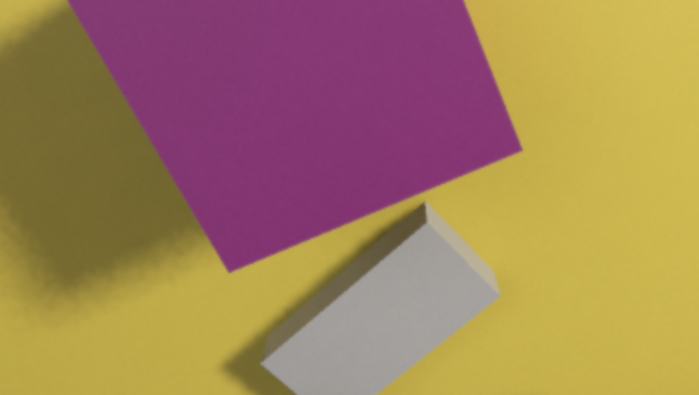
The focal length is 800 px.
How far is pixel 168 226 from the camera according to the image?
165 mm

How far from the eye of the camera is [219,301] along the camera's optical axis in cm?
17.1

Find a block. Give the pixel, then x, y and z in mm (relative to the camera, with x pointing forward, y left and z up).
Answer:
(381,315), at (157, -6, -24)

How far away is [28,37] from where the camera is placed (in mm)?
153

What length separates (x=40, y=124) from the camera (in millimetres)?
159

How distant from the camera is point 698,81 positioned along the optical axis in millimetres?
149

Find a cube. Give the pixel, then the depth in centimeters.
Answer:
[295, 44], 10.5 centimeters
